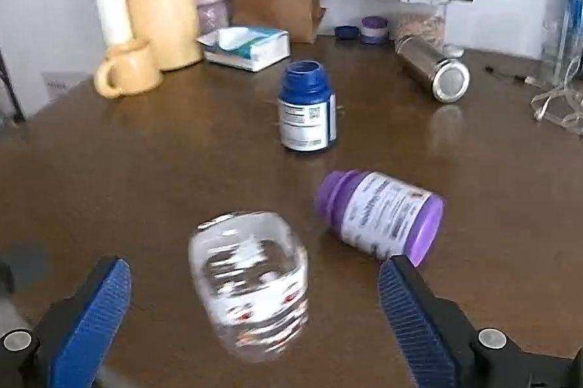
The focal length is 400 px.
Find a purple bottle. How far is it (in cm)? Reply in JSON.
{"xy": [381, 214], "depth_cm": 29.0}
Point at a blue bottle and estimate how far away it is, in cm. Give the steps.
Pixel: (308, 114)
Edge pixels: (278, 108), (335, 106)
Apparent size = sqrt((335 - 278)^2 + (108 - 106)^2) = 57 px
Actual size: about 6.4 cm
Distance = focal length * actual size / apparent size = 400 * 6.4 / 57 = 44.9 cm
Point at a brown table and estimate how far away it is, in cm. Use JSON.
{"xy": [130, 165], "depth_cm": 49.1}
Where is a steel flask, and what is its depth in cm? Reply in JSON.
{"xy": [432, 68], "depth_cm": 53.0}
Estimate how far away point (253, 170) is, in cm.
45.6
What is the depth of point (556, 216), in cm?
32.0
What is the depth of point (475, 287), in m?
0.276
